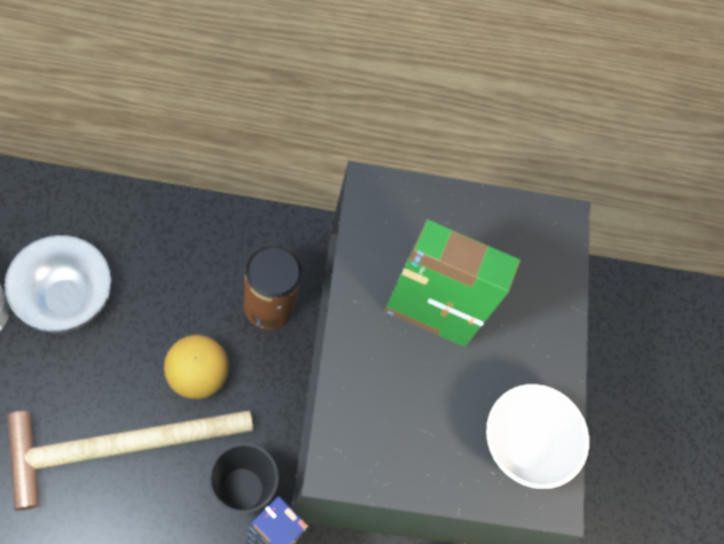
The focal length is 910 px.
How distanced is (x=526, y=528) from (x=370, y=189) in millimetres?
408

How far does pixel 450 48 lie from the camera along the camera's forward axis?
7.924 ft

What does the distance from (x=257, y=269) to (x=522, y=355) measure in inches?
12.55

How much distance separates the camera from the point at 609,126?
2.392m

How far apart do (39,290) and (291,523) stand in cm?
47.2

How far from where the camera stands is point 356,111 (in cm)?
230.0

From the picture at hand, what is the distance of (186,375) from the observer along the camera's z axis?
41.74 inches

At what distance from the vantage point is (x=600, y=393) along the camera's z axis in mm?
1197

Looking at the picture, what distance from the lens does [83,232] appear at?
1.180 metres

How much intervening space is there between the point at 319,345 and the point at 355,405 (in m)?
0.216

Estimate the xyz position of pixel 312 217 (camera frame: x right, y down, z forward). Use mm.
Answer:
(-67, -74, 1235)

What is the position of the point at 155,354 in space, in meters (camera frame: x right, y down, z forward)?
(-0.258, 0.103, 1.132)

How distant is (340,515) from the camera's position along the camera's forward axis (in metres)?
0.993

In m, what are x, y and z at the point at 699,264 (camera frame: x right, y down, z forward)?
(0.833, -0.018, 2.271)

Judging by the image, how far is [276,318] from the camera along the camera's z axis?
1123 millimetres

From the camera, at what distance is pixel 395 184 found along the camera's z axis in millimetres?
1057
